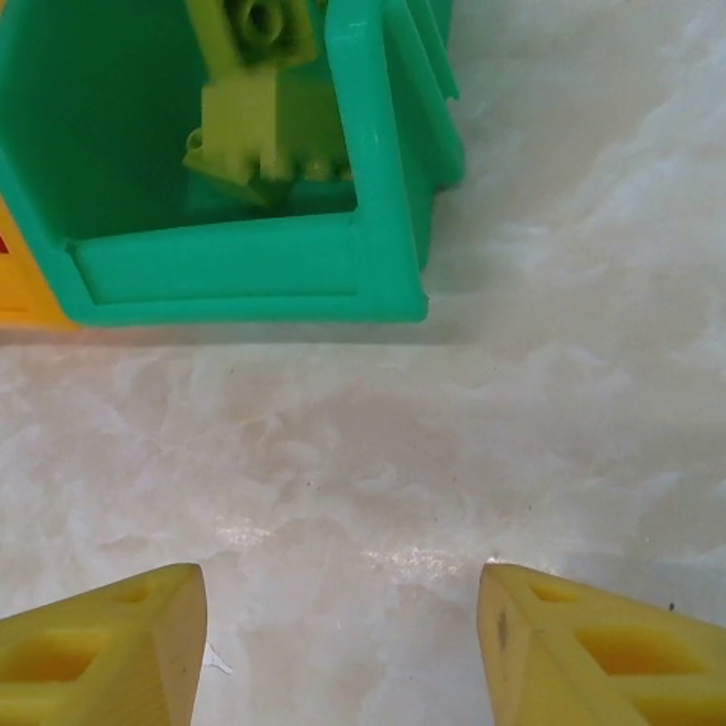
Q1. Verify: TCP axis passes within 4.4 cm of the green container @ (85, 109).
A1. No

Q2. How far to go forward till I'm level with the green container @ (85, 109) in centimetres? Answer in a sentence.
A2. Along the gripper's pointing direction, the green container @ (85, 109) lies ahead of the fingertips by 13.4 cm.

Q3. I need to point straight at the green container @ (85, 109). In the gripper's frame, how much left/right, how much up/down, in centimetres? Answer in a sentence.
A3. In gripper coordinates, pointing the fingers straight at the green container @ (85, 109) calls for a shift of 8.0 cm left and 6.5 cm up.

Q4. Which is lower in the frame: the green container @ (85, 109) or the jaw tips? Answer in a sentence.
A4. The jaw tips are lower in the frame.

